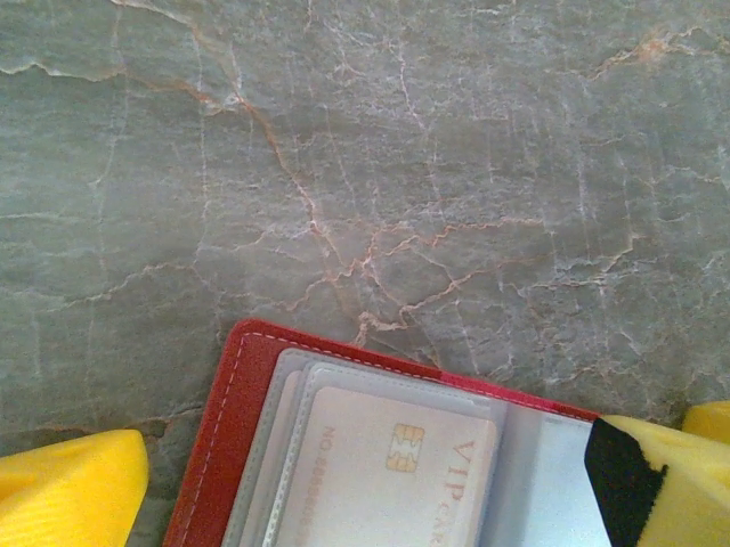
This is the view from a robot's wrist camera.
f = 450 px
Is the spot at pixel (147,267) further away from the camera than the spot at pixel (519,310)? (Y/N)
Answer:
N
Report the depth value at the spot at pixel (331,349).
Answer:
0.117 m
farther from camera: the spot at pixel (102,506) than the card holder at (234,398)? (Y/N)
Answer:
N
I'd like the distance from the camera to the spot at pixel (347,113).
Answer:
0.122 m
